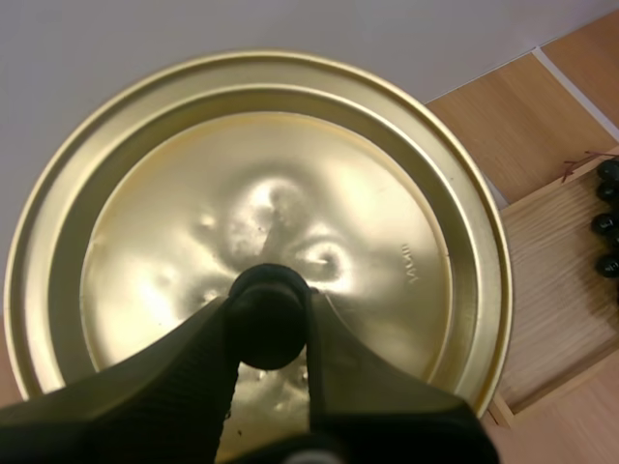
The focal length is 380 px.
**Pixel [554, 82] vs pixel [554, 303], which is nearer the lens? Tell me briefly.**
Should be pixel [554, 303].

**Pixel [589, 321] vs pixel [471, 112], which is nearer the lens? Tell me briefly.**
Should be pixel [589, 321].

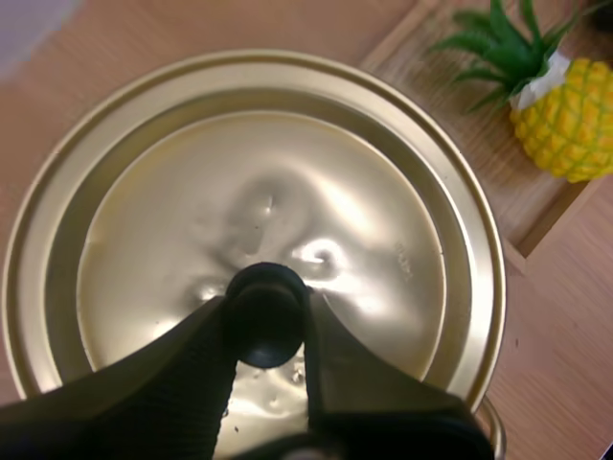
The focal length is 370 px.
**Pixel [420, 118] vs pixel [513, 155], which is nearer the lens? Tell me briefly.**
Should be pixel [420, 118].

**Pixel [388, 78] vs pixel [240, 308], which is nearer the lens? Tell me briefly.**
Should be pixel [240, 308].

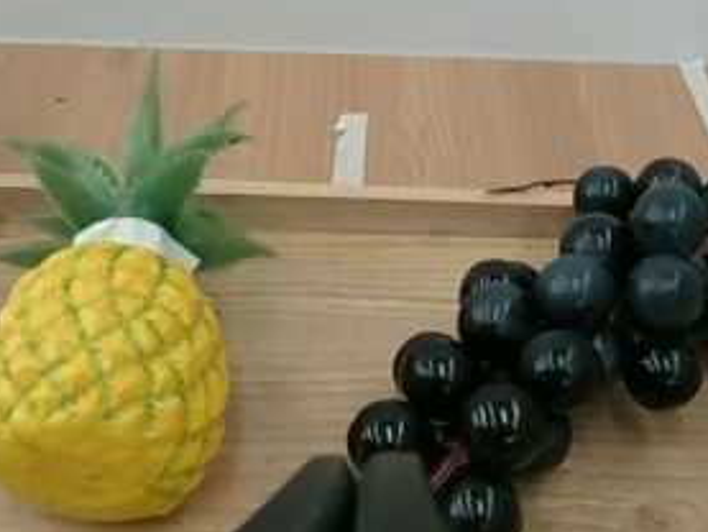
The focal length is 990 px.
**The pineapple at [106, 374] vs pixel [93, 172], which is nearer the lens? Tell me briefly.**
Should be the pineapple at [106, 374].

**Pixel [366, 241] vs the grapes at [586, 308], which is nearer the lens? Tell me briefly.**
Should be the grapes at [586, 308].

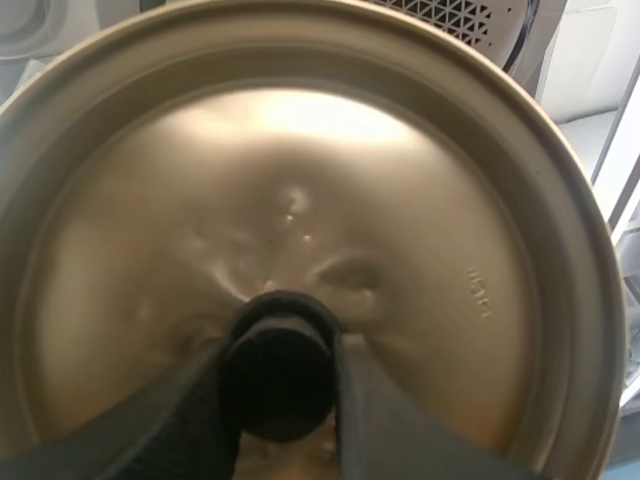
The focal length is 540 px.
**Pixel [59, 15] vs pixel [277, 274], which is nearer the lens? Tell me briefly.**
Should be pixel [277, 274].

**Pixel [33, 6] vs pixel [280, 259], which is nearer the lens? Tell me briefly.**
Should be pixel [280, 259].

